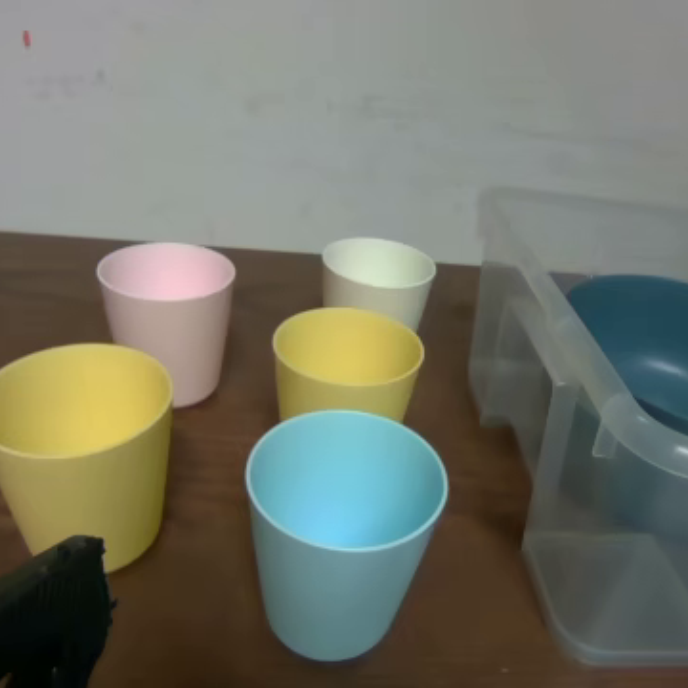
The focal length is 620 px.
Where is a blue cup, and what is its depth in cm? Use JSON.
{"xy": [346, 476], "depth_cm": 27.6}
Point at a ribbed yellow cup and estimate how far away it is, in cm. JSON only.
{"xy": [71, 409], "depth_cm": 29.2}
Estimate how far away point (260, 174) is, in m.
0.564
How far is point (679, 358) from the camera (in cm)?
41.5
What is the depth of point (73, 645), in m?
0.086
